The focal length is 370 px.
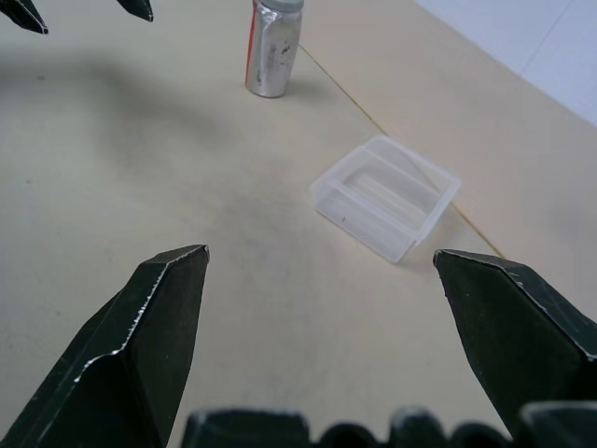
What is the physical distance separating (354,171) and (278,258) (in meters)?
0.136

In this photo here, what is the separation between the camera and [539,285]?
0.070 metres

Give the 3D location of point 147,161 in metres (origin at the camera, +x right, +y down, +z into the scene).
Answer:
(-0.131, -0.057, 0.328)

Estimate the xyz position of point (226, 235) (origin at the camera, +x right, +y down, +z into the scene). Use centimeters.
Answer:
(-5.4, 0.9, 29.6)

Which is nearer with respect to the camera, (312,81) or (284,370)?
(284,370)

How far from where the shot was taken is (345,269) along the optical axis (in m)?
0.299

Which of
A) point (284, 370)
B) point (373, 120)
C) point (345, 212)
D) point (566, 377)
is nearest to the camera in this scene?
point (566, 377)

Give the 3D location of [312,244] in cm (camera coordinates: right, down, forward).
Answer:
(1.6, 1.7, 31.0)

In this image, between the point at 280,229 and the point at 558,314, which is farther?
the point at 280,229

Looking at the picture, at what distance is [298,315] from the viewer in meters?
0.262

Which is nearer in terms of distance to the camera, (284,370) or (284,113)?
(284,370)

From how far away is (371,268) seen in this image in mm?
305

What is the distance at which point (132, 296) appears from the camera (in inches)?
2.64

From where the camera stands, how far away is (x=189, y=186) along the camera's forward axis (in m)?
0.320

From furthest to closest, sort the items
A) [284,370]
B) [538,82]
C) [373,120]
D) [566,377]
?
1. [538,82]
2. [373,120]
3. [284,370]
4. [566,377]

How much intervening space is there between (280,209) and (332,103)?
0.198 meters

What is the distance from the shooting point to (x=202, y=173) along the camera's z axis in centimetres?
33.4

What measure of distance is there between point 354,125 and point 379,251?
0.184 m

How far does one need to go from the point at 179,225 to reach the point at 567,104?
0.643 m

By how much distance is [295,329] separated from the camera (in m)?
0.254

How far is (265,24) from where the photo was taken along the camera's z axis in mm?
366

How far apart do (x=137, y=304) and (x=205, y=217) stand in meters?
0.243
